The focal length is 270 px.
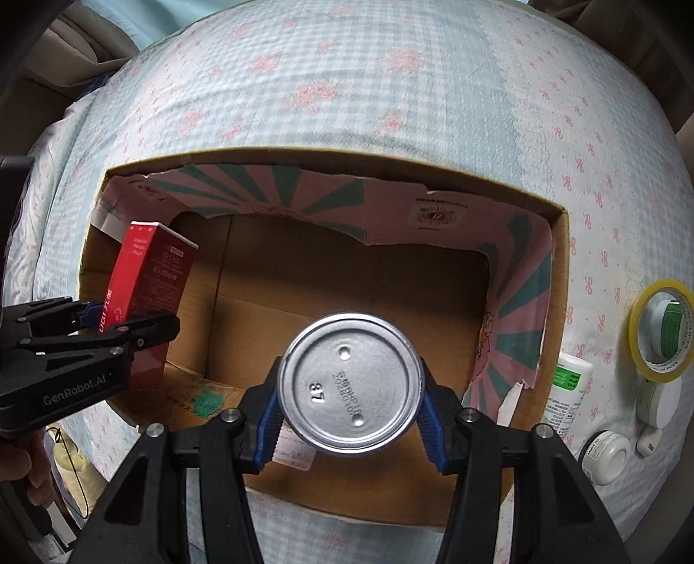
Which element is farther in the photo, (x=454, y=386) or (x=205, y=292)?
(x=205, y=292)

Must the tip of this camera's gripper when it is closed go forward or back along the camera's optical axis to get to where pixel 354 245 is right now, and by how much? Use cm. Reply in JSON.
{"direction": "forward", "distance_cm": 6.8}

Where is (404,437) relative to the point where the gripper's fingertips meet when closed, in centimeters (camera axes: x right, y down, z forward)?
(3.7, 5.8, 3.0)

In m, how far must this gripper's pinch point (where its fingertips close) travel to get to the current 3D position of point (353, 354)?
0.04

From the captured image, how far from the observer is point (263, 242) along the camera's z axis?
8.20 inches

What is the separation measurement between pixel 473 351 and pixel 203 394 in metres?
0.21

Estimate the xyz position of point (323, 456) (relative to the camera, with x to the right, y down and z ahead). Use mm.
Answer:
(-14, 93, 136)

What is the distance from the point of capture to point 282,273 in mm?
206

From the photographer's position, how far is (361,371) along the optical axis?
9.2 centimetres

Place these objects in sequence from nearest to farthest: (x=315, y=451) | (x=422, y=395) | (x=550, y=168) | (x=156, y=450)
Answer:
(x=156, y=450)
(x=422, y=395)
(x=315, y=451)
(x=550, y=168)

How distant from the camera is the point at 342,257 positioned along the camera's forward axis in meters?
0.20

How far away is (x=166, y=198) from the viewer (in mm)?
184

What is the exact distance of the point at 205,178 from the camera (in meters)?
0.14

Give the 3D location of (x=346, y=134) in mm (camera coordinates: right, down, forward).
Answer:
(-1, -141, 201)

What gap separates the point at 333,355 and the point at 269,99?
0.28 metres

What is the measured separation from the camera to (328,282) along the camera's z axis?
201 mm

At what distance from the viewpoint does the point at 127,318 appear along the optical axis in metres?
0.11

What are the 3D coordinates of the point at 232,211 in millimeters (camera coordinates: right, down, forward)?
(-97, -72, 201)

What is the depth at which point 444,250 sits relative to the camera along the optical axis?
18.7 cm

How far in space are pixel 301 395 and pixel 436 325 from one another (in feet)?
0.42

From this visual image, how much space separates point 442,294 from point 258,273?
145 mm

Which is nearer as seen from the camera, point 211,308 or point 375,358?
point 375,358

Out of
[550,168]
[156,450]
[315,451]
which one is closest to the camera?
[156,450]

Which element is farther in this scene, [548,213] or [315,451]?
[315,451]

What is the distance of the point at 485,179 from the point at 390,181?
42 millimetres

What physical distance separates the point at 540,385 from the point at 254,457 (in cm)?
11.5

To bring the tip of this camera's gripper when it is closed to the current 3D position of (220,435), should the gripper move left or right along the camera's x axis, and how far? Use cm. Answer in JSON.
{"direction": "left", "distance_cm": 3.8}
